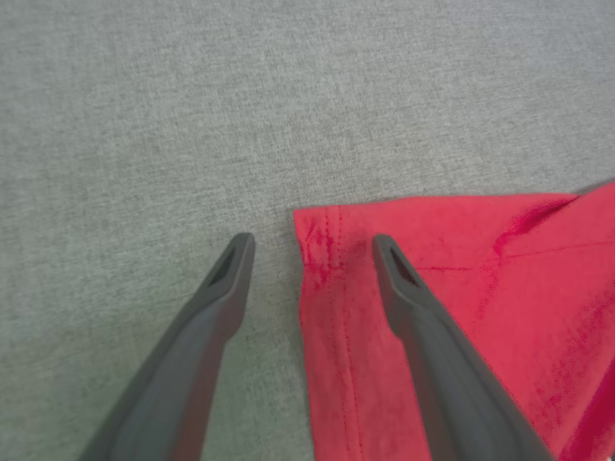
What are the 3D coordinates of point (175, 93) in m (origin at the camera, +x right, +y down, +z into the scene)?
(-0.053, -0.055, 0.126)

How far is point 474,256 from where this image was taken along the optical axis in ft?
0.42

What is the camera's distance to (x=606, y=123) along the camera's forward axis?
0.15 meters

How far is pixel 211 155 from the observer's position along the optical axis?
0.12 m

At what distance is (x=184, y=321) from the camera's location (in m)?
0.07

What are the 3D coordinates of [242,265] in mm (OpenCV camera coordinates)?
(-19, 10, 92)

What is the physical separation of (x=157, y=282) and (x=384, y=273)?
0.08 m

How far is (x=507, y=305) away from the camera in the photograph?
12.8cm

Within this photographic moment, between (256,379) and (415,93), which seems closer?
(256,379)

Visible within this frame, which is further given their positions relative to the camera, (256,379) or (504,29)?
(504,29)

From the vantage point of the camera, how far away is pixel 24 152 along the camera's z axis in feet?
0.38

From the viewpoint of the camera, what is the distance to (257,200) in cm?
12.2

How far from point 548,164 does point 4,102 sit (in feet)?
0.76

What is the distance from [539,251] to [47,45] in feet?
0.73

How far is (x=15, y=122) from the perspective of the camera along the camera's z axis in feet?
0.39

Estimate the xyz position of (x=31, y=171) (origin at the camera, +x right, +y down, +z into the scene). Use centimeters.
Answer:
(-10.0, -2.1, 11.6)

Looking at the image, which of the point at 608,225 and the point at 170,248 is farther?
the point at 608,225

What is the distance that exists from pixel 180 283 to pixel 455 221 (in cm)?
11.1

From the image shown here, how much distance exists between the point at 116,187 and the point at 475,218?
0.14 meters

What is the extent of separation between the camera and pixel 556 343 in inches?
5.07

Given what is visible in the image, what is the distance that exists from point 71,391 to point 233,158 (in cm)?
9.8
